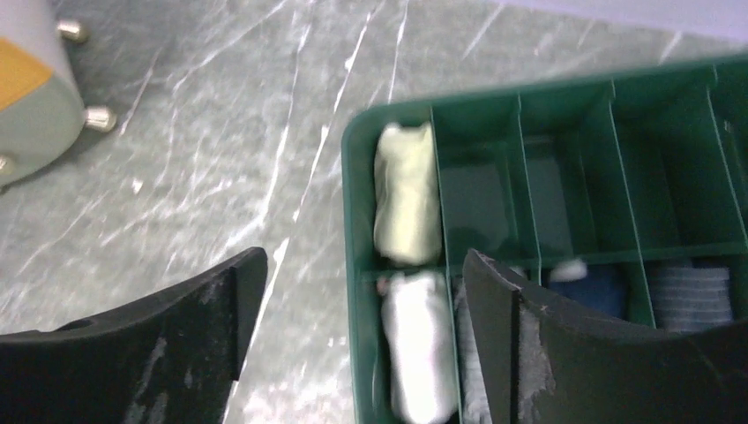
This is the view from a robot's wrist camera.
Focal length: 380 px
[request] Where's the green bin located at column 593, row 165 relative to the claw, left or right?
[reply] right
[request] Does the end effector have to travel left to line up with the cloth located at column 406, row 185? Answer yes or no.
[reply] no
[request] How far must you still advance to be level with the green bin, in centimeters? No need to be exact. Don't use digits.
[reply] fourteen centimetres
